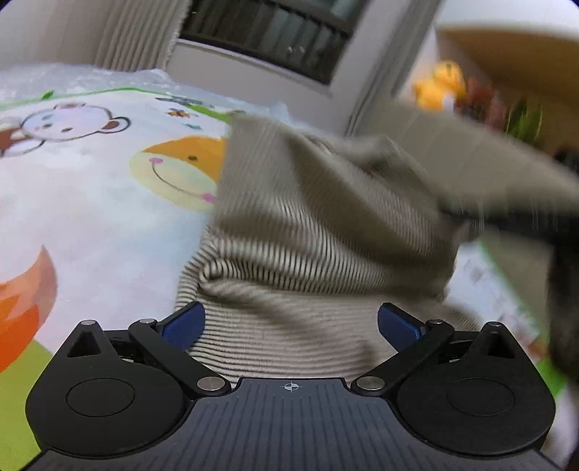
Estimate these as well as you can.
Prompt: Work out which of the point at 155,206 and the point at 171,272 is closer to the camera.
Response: point at 171,272

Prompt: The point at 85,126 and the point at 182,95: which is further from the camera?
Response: point at 182,95

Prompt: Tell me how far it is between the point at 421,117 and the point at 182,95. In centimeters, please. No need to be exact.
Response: 88

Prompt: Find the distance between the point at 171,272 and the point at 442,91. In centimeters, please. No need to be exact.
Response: 137

